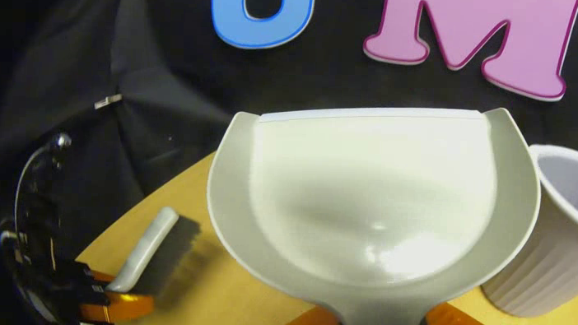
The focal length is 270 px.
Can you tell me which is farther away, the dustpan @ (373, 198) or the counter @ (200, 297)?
The counter is farther.
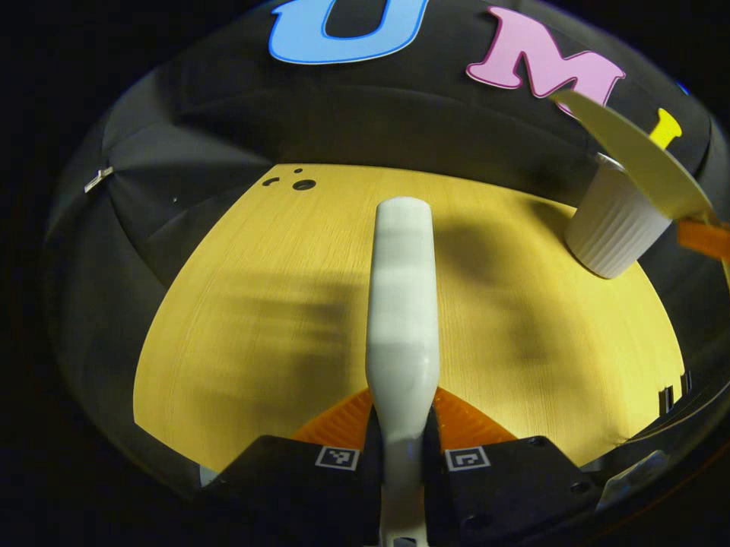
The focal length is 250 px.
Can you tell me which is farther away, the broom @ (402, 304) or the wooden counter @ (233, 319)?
The wooden counter is farther.
